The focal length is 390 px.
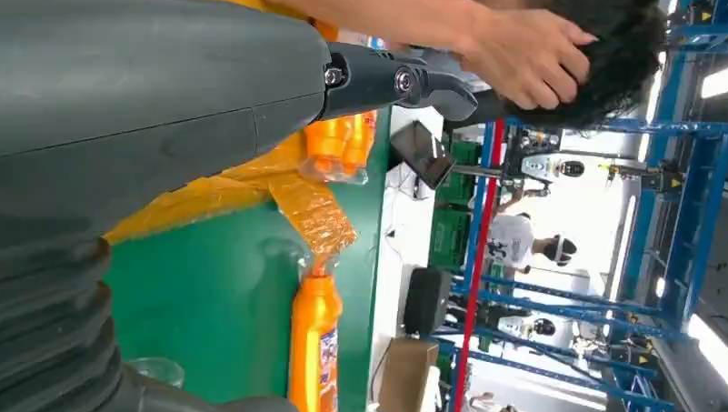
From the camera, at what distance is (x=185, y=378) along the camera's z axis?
41.1 cm

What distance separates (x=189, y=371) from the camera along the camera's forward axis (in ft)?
1.35

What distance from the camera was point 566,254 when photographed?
8.181 feet

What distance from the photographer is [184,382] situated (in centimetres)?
40.9

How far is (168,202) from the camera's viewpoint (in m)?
0.36
